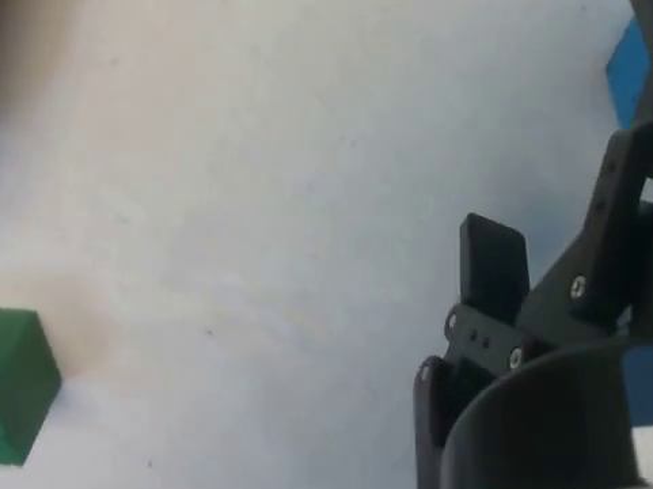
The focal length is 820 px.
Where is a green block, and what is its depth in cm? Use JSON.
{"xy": [21, 386], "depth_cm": 36.9}
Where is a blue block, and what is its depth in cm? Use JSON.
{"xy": [629, 71], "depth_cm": 28.3}
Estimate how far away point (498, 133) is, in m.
0.319
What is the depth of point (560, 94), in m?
0.308
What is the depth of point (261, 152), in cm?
32.7
